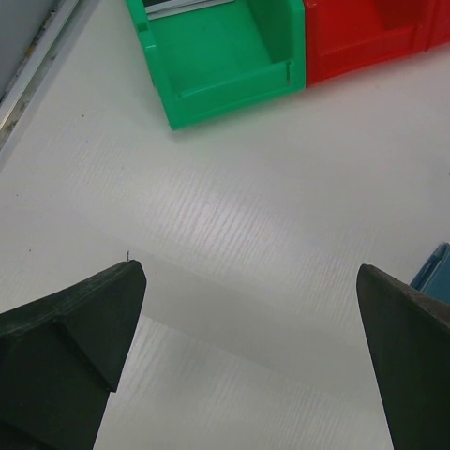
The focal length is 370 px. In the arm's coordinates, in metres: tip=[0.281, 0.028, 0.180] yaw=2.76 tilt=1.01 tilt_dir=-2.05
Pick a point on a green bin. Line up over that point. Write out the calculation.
Green bin: pixel (229, 56)
Where the gripper would land: (227, 268)
Offset right in the picture ≈ -0.003 m
Offset up in the picture ≈ 0.194 m
Picture right, in the arm's axes = (cos(yaw), sin(yaw)) = (cos(2.76), sin(2.76)) = (-0.928, 0.372)
Picture up, in the arm's axes = (-sin(yaw), cos(yaw)) = (-0.372, -0.928)
Move = offset right × picture right + offset up × picture up = -0.003 × (-0.928, 0.372) + 0.194 × (-0.372, -0.928) = (-0.069, -0.181) m
Goal = tip + move = (0.281, 0.028) + (-0.069, -0.181) = (0.212, -0.153) m
Length of the move = √((-0.069)² + (-0.181)²) = 0.194 m
Lined up already (within 0.02 m)? 0.194 ≥ 0.02, so no
